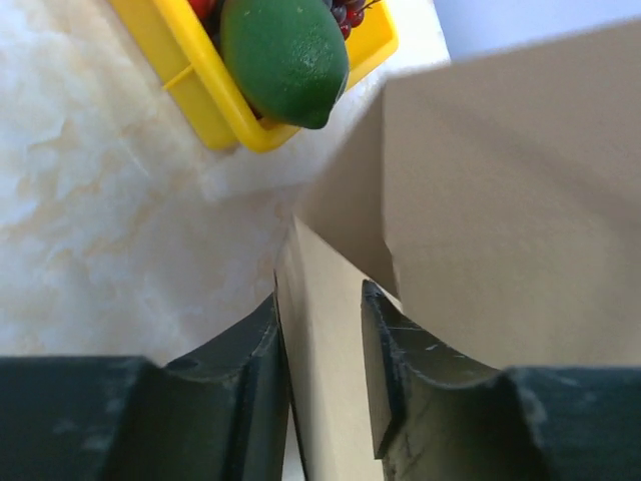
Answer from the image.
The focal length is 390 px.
the yellow fruit tray at column 165, row 27 distance along gripper axis - 0.151 m
claw tip to the cardboard at column 482, row 190 distance - 0.069 m
the yellow fruit tray at column 165, row 27 left-right relation to gripper - left
